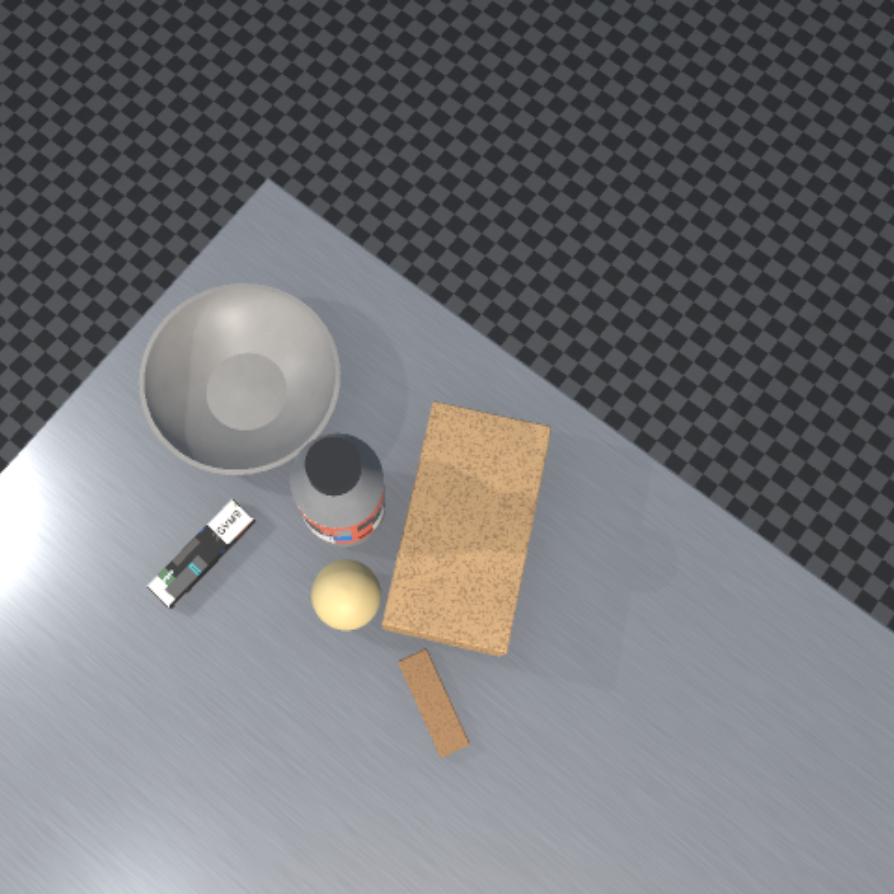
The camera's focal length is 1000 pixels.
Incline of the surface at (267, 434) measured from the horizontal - 30°
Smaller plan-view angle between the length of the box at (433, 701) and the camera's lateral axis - 65°
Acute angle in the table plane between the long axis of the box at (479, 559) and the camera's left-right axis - 78°
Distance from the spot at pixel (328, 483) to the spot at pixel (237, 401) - 157 millimeters
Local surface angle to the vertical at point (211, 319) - 48°
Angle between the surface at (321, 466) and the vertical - 90°
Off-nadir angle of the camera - 15°
